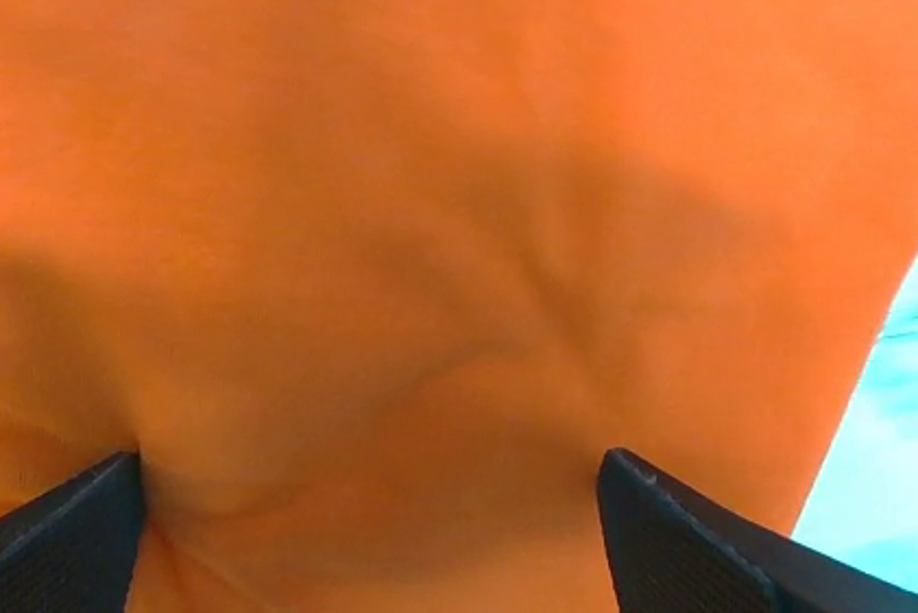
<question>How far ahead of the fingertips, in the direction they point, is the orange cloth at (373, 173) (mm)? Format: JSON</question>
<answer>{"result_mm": 25}</answer>
